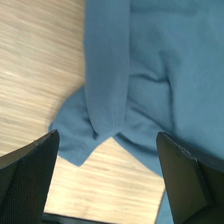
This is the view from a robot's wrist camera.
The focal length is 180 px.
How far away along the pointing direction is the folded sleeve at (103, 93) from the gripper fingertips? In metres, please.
approximately 0.091m
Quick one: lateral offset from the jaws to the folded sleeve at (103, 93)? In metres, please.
0.008m to the left
